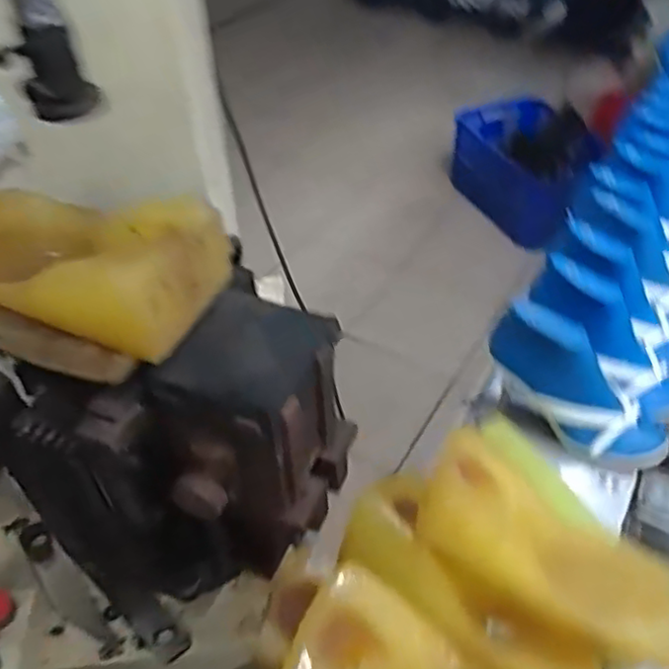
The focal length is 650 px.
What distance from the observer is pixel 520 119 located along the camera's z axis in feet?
8.198

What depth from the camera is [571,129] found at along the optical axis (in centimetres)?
236.0

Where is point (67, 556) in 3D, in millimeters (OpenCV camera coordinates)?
(-342, 291, 887)

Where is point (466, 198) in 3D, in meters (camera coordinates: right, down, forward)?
(0.541, -0.545, 2.587)

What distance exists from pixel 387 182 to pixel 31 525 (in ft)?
6.838

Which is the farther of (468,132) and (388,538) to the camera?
(468,132)

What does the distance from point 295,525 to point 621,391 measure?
1.696ft

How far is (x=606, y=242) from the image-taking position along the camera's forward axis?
97.7 cm

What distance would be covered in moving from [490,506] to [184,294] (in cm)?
36.6

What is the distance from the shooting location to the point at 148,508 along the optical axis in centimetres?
64.6

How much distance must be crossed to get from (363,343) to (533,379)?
1.262 m

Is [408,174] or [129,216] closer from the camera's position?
[129,216]

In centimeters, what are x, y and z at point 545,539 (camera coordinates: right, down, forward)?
(22.5, 21.7, 66.3)

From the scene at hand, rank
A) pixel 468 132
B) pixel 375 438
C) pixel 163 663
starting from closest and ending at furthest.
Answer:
pixel 163 663 → pixel 375 438 → pixel 468 132

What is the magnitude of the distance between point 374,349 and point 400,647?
151.6 centimetres

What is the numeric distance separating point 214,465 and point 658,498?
594mm

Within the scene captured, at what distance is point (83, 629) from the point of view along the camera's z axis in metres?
0.815

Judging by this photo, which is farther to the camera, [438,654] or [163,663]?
[163,663]

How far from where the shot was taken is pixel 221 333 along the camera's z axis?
0.609 meters

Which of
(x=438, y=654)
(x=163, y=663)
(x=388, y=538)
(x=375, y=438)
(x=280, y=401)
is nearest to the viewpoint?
(x=280, y=401)

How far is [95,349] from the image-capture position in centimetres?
59.1

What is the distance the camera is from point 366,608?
2.067ft

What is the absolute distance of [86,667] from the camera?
78.6 centimetres
